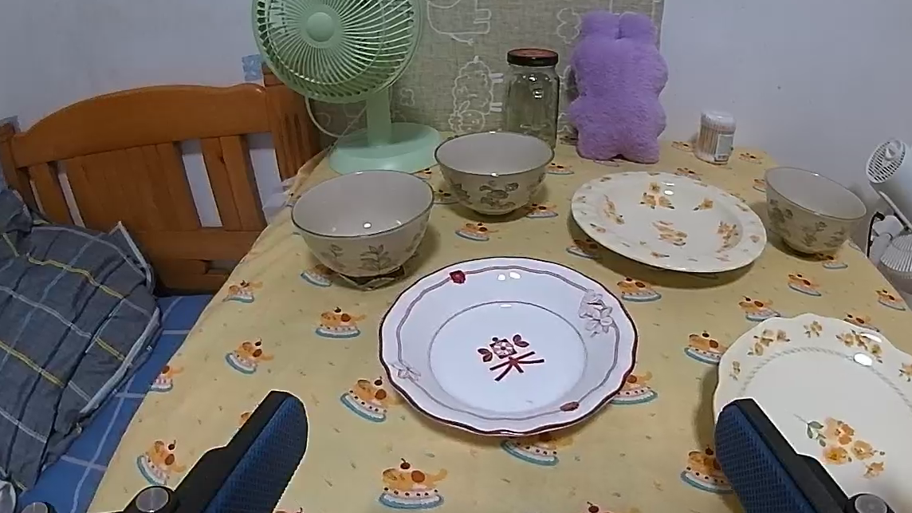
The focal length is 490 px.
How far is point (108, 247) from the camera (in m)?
0.762
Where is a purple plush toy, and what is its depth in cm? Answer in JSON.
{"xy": [621, 70], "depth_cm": 63.0}
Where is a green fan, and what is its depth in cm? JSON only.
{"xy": [337, 1], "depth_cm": 45.7}
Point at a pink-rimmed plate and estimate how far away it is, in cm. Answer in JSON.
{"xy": [505, 344], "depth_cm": 36.2}
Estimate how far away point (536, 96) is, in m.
0.646
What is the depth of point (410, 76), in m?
0.726
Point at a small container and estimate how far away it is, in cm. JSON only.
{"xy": [532, 95], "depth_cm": 64.5}
